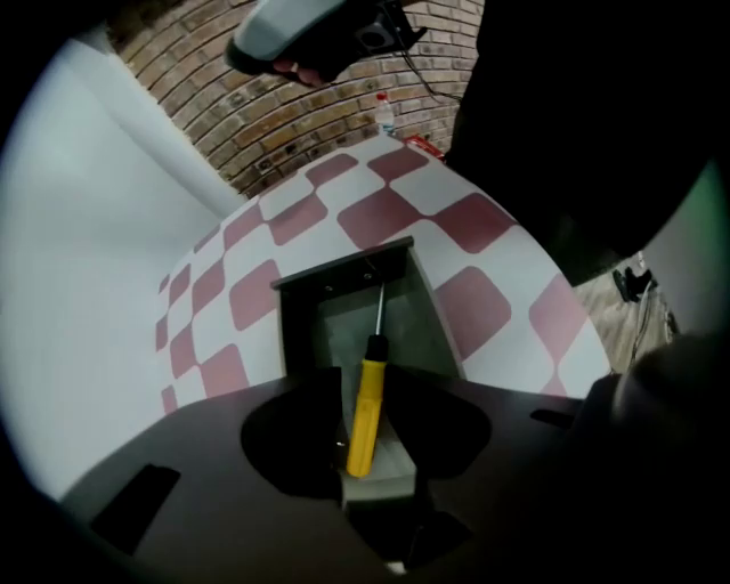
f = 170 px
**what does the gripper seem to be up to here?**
it seems to be picking up a screwdriver from an open box or putting it in.

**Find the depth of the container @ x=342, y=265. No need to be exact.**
0.12 m.

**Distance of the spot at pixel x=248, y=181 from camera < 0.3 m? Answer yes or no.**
No.

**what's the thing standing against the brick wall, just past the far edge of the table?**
a clear plastic bottle with a red cap

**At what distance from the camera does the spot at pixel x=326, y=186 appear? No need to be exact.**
0.22 m.

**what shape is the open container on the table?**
rectangular, like a shallow box

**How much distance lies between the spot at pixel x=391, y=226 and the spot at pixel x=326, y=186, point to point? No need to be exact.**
0.12 m.

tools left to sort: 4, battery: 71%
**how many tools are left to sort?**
4 tools

